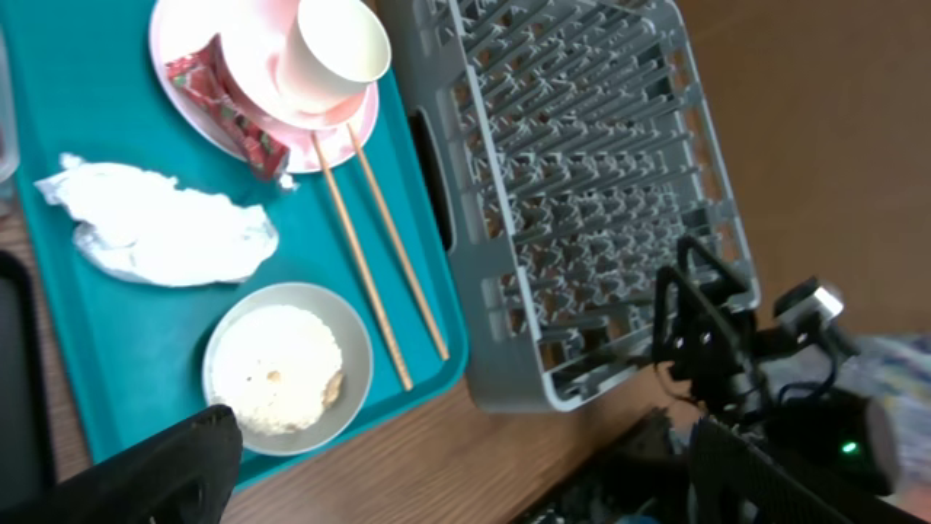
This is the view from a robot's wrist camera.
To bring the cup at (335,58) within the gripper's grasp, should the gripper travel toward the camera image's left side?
yes
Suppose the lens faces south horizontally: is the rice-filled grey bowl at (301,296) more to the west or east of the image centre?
east
